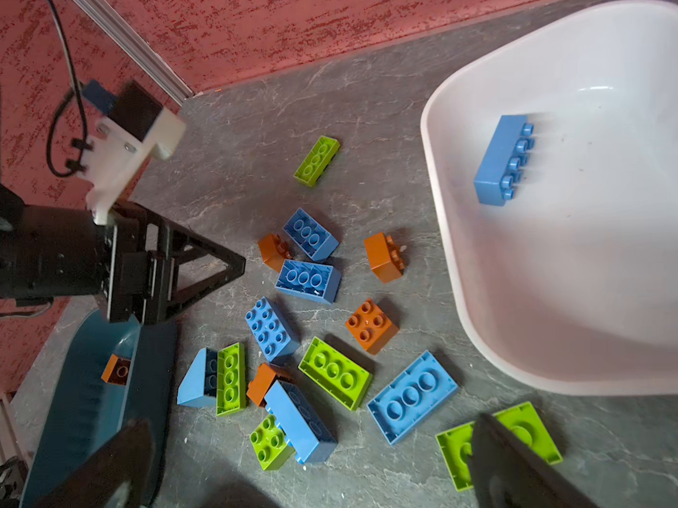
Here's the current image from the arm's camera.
Input: State the lateral offset of the blue brick at (422, 386) with respect to the gripper tips.
Options: left: 90 millimeters | right: 90 millimeters
Output: right: 90 millimeters
Input: What's the left-right separation from the fingertips to the green brick at (335, 372)?
Options: left: 29 millimeters | right: 29 millimeters
Output: right: 29 millimeters
Input: Estimate how much forward motion is left before the fingertips draw level with the green brick at (335, 372).
Options: 657 millimeters | 314 millimeters | 150 millimeters | 72 millimeters
Output: 150 millimeters
Input: What depth does the camera see the blue brick at (422, 386) at?
Options: 245 millimeters | 167 millimeters
Output: 245 millimeters
